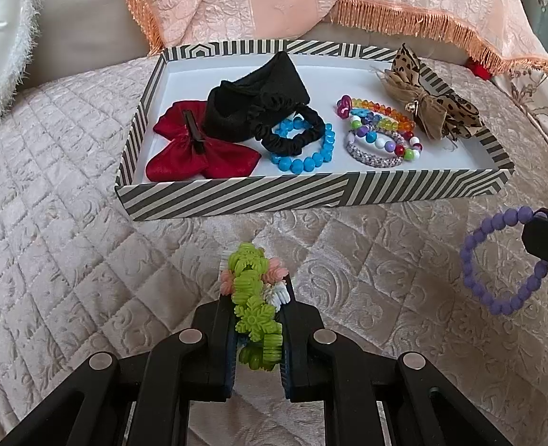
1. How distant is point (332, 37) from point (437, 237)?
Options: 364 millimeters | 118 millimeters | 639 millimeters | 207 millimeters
364 millimeters
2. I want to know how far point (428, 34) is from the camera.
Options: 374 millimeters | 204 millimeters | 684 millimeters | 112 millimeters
374 millimeters
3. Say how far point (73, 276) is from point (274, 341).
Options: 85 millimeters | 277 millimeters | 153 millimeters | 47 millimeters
153 millimeters
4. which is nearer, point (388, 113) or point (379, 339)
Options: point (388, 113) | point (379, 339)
point (379, 339)
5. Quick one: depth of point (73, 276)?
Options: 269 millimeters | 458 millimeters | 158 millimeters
158 millimeters
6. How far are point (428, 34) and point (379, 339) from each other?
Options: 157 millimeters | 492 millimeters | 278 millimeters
492 millimeters
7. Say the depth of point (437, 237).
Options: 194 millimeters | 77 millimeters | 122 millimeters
194 millimeters
